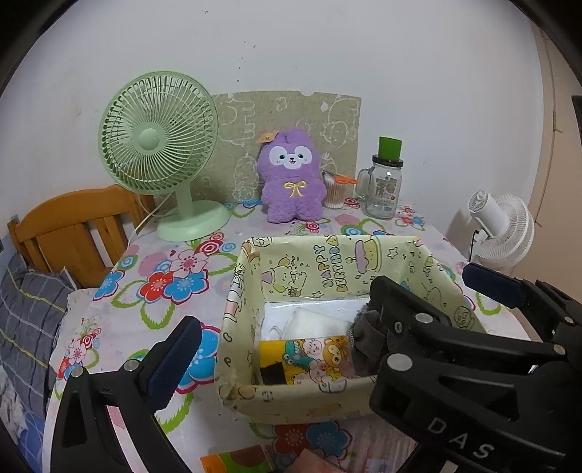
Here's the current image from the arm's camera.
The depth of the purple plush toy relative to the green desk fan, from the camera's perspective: farther.
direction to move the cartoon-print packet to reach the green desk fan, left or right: left
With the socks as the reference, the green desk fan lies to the left in the picture.
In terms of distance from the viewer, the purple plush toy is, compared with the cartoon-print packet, farther.
